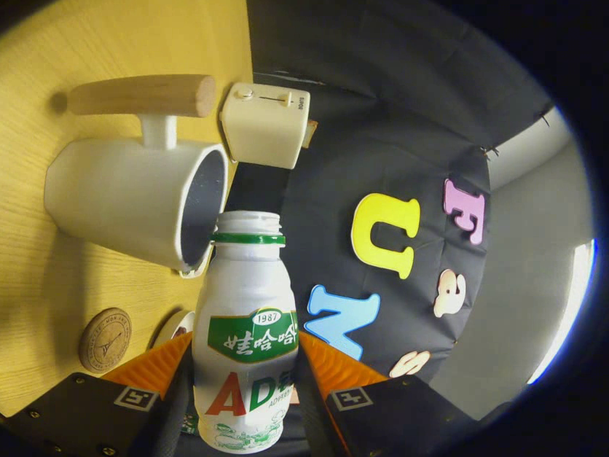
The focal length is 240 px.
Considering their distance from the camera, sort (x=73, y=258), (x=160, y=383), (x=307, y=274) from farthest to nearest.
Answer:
(x=307, y=274) → (x=73, y=258) → (x=160, y=383)

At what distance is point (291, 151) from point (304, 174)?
1.011 ft

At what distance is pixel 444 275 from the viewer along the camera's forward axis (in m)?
0.872

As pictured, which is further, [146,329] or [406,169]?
[406,169]

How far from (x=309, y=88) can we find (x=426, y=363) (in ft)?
4.779

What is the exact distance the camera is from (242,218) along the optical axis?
0.342 feet

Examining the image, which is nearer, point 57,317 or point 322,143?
point 57,317

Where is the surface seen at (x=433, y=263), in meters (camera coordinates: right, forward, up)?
(0.533, 0.863, -0.147)

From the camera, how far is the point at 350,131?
0.858m

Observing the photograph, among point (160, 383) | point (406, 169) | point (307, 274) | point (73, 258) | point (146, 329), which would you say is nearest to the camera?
point (160, 383)

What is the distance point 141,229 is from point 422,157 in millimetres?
1096

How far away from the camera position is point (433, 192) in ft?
2.976

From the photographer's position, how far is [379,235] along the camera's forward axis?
0.821 m

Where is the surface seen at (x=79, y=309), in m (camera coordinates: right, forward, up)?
(-0.164, 0.109, -0.070)

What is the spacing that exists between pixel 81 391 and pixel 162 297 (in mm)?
266

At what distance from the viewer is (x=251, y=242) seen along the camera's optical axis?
0.333ft

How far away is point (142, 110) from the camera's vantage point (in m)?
0.072

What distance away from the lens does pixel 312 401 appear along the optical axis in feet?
0.248

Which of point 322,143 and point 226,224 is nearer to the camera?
point 226,224

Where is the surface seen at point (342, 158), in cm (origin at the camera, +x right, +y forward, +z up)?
(14.9, 83.0, 28.7)

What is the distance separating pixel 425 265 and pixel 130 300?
3.087 ft

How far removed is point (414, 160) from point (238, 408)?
1.059 meters

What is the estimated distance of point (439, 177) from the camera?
3.054 feet
